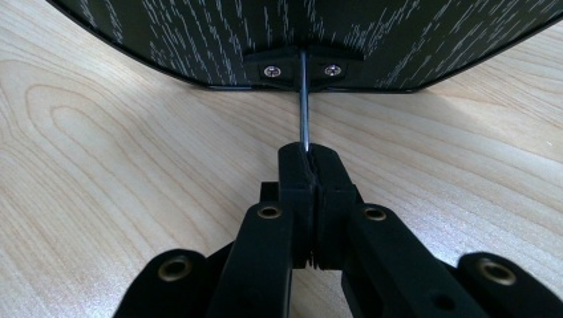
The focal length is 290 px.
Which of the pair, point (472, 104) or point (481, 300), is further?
point (472, 104)

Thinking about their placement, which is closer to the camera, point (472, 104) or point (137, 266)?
point (137, 266)

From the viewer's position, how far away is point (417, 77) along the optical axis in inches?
4.85

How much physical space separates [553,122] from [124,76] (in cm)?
20.4

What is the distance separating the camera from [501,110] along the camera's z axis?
5.24 inches

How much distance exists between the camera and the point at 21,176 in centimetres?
11.6

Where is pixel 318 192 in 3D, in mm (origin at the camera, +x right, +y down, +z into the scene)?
(10, 9, 78)

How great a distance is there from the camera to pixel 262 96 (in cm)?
13.8

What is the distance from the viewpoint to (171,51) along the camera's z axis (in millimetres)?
108

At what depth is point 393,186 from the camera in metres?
0.114

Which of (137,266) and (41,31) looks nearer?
(137,266)

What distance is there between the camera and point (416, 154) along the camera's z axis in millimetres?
121

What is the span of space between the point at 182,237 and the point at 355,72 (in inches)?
3.28

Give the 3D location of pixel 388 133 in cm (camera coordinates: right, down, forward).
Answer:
(4.7, -1.1, 12.7)

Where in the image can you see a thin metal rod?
(303, 100)

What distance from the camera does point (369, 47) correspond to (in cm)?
8.7

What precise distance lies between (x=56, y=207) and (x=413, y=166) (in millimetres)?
141

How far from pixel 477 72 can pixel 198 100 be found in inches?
5.52
